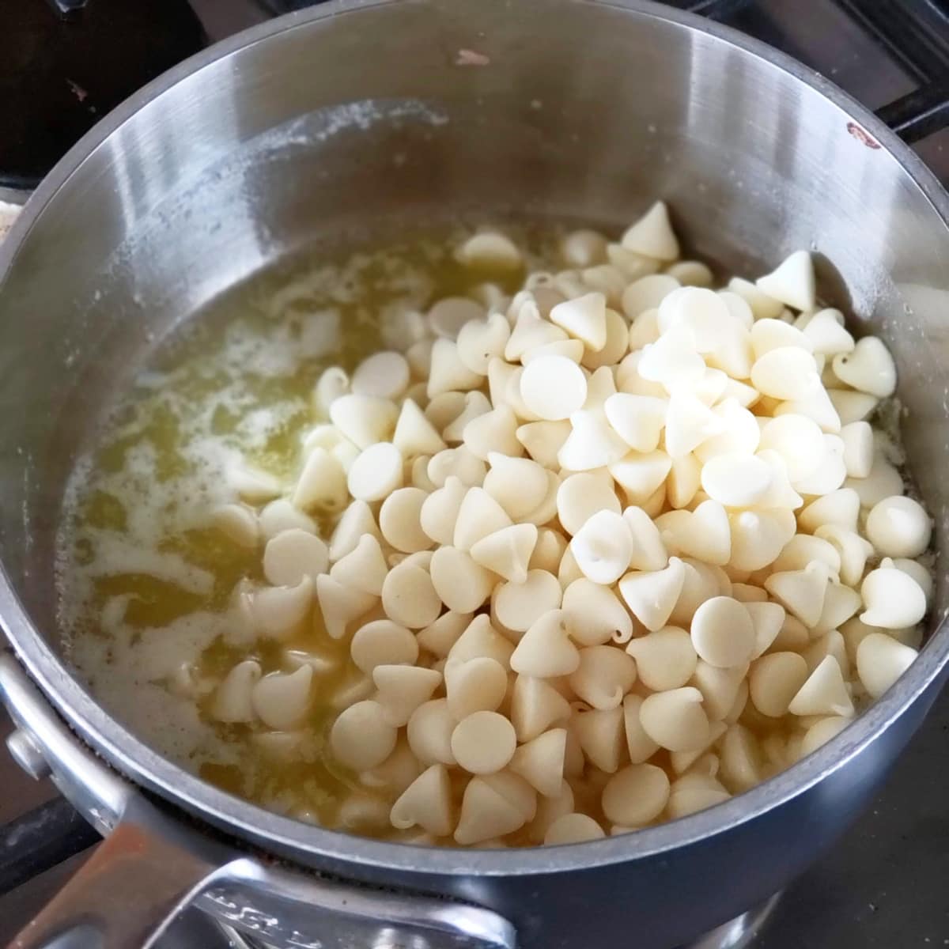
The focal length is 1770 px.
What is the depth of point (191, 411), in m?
0.342
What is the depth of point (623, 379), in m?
0.317
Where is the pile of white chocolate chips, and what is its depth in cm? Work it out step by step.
Pixel: (587, 550)
Opposite edges: (217, 710), (895, 379)
Span in the image = √((895 − 217)² + (710 − 379)²) = 754 px
Physical span ≈ 12.8 cm
Depth = focal length × physical span / span in the image = 1770 × 12.8 / 754 = 30.0 cm
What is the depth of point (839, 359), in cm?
32.4
